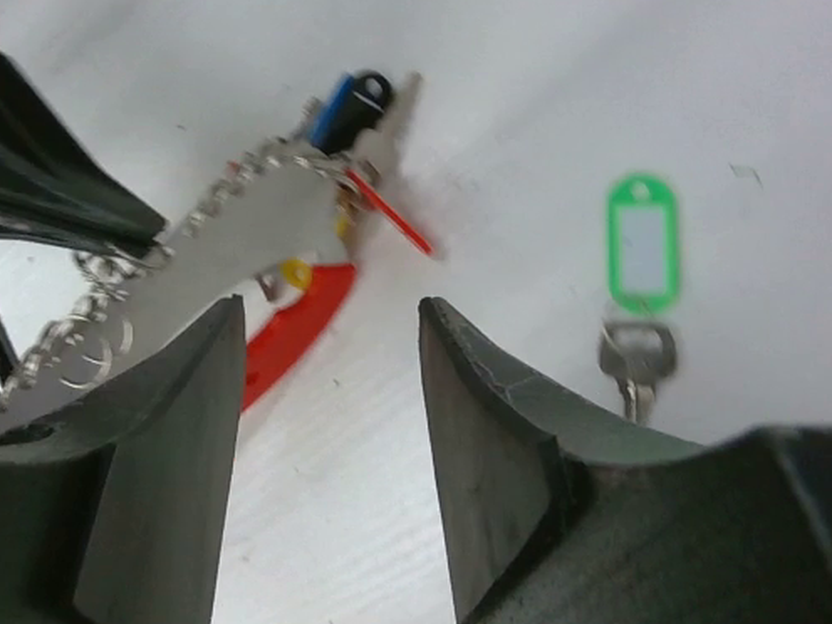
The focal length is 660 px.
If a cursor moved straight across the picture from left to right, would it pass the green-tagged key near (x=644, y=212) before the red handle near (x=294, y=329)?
no

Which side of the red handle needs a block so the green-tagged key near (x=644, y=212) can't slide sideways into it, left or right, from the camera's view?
right

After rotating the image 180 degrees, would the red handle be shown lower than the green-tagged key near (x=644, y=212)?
no

